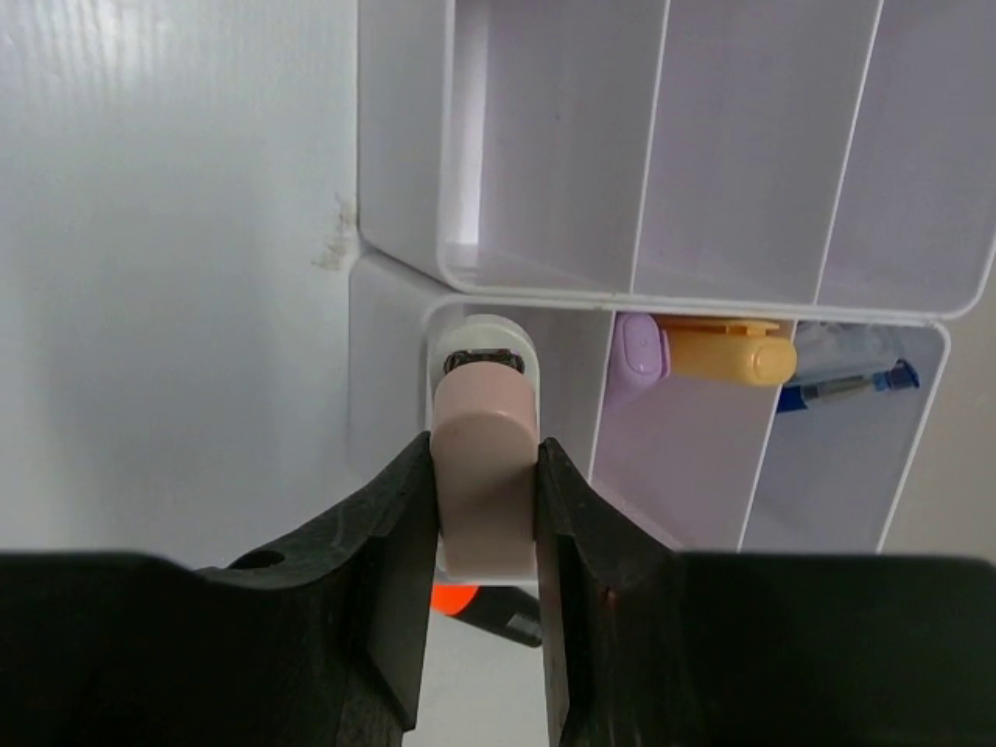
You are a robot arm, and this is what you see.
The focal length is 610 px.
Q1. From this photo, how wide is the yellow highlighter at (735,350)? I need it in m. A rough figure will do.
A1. 0.02 metres

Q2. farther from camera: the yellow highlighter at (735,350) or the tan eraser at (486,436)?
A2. The yellow highlighter

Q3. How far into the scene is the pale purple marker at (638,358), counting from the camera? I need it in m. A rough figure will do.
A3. 0.17 metres

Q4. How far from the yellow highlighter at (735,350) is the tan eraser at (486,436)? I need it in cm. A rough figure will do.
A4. 8 centimetres

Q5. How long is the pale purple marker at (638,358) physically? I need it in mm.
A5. 24 millimetres

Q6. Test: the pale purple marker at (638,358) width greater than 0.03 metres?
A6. Nope

